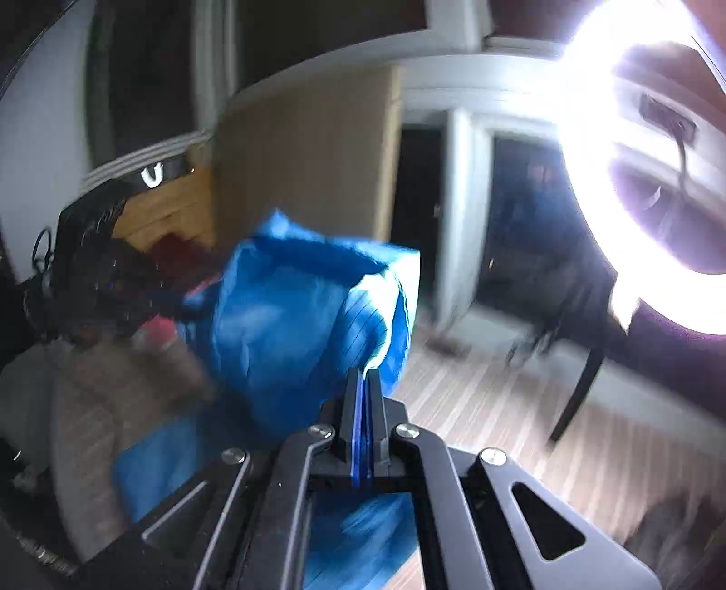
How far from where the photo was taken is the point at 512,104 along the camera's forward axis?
289 millimetres

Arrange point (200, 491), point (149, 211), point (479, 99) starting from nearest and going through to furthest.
1. point (200, 491)
2. point (479, 99)
3. point (149, 211)

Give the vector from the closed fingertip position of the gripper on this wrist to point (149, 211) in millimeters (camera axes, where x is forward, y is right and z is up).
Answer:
(447, -593, 298)

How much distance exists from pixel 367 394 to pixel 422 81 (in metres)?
0.497

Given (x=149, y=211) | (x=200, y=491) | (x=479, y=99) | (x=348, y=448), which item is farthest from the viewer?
(x=149, y=211)

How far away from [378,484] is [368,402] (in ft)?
0.118

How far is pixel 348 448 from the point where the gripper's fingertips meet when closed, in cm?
5.7

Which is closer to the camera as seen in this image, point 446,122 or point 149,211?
point 446,122

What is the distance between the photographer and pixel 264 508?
0.047 metres

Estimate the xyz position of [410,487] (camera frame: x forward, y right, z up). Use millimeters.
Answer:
(66, 14, -51)

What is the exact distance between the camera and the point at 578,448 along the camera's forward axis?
26.7cm

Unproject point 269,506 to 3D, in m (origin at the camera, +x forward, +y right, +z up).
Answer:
(0.048, -0.021, -0.045)

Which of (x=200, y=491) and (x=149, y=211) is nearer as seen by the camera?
(x=200, y=491)

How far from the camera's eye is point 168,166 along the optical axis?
0.602 metres

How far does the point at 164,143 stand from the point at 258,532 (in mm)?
932

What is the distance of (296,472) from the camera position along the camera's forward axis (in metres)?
0.060

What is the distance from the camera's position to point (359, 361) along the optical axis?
127mm

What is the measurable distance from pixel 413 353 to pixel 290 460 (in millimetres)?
410

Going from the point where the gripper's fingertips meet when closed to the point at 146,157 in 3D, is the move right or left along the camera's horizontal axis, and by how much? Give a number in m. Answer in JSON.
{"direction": "left", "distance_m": 0.624}

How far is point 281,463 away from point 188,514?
0.030 metres

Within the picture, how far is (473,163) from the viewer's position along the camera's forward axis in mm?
399

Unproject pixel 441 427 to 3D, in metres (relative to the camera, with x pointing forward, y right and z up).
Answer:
(0.338, 0.106, -0.162)

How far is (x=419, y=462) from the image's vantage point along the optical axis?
0.065 meters

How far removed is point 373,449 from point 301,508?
3.0 cm

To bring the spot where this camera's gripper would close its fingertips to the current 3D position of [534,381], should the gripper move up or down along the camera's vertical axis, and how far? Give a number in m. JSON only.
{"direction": "down", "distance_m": 0.087}

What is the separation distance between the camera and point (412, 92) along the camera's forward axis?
14.63 inches

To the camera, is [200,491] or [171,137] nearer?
[200,491]
